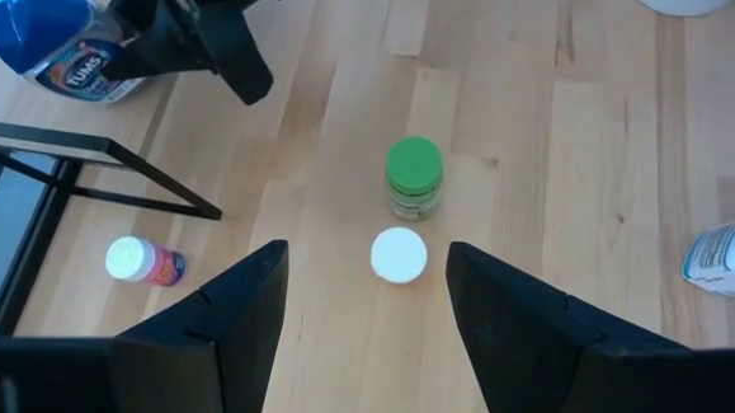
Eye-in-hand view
For someone standing behind the camera and facing the same way, is the white cap seen at <397, 249> to their left or right of the blue-capped bottle seen at <53, 34>?

Right.

If a printer prints this photo starting from its top edge, which of the white cap seen at <397, 249> or the blue-capped bottle seen at <53, 34> gets printed first?

The blue-capped bottle.

In a mirror-image copy of this picture, where would the blue-capped bottle seen at <53, 34> be relative to the white cap seen at <397, 249>: right or left?

Right.

